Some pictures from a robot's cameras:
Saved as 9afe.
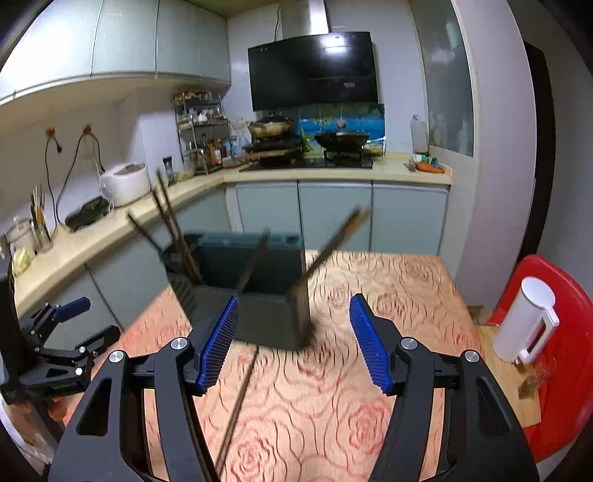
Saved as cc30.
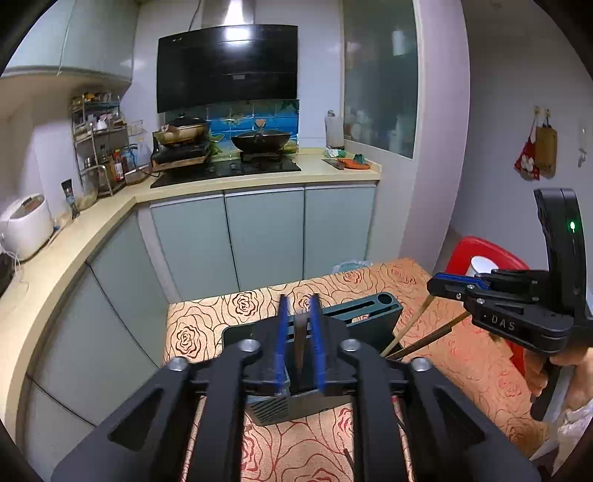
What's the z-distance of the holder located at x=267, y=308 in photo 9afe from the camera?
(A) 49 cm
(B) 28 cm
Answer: B
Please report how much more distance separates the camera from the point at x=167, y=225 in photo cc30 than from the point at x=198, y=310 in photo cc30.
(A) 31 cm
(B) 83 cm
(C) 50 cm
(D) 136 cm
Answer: C
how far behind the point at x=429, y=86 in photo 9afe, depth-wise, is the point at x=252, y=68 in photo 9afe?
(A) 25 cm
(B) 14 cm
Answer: A
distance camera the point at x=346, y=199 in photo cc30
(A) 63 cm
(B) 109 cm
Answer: B
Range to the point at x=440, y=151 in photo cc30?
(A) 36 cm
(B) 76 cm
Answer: B
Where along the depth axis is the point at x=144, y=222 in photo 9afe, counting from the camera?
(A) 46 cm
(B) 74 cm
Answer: B
